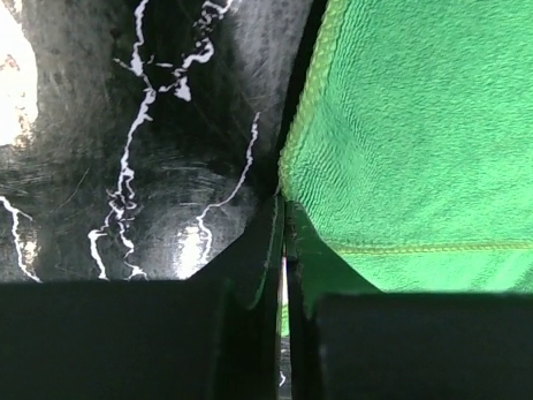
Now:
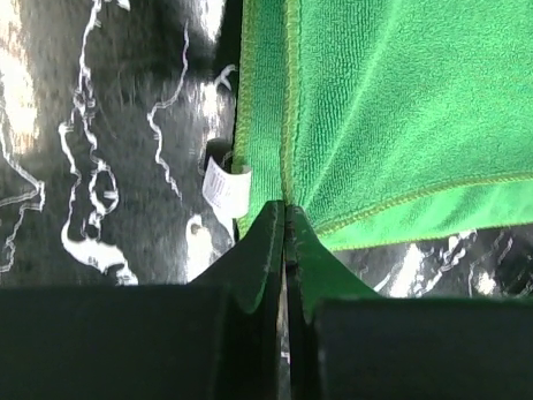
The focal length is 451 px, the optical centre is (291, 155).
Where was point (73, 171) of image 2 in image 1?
[102, 277]
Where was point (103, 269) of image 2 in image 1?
hidden
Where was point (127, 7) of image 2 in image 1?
[186, 99]
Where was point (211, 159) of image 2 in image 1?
hidden
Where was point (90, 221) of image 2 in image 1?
hidden
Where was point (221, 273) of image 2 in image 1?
on the gripper
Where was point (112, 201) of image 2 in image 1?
hidden
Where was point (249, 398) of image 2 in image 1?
on the gripper
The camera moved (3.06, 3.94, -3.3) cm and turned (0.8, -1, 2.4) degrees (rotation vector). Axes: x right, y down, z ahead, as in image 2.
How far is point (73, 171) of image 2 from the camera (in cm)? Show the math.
In image 1: (102, 277)
Lens distortion: small
Corrected for the turn = (102, 277) rotated by (-0.8, 1, -2.4) degrees = (116, 291)
Parallax in y = 291 - 171 = 120 px
Pixels from centre = 291 - 155 = 136 px
Depth = (focal length * move down - pixels from centre * move ahead) / parallax = (451 * 3.94 - 136 * (-3.3)) / 120 = (1776.94 - (-448.8)) / 120 = 2225.74 / 120 = 18.5 cm
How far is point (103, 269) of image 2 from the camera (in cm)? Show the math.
In image 1: hidden, so can't triangulate
Depth: about 21.5 cm
